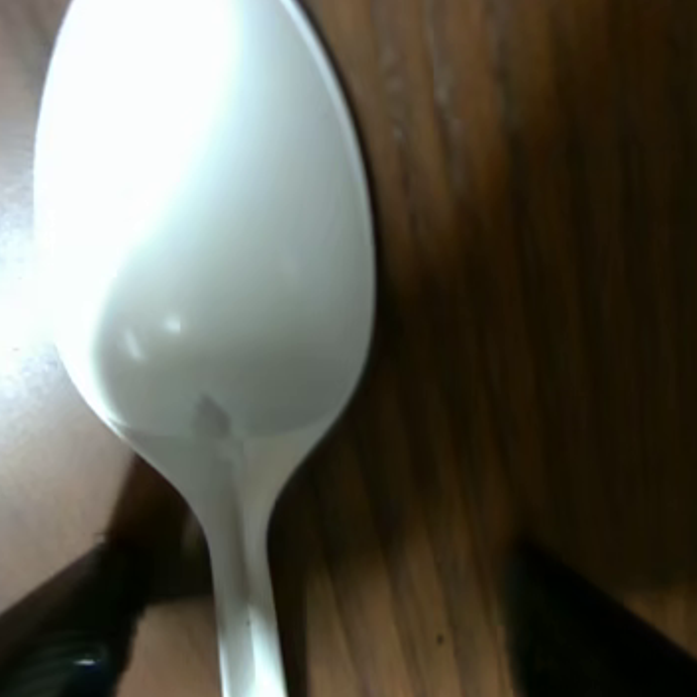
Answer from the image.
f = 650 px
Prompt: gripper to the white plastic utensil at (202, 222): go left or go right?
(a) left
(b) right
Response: a

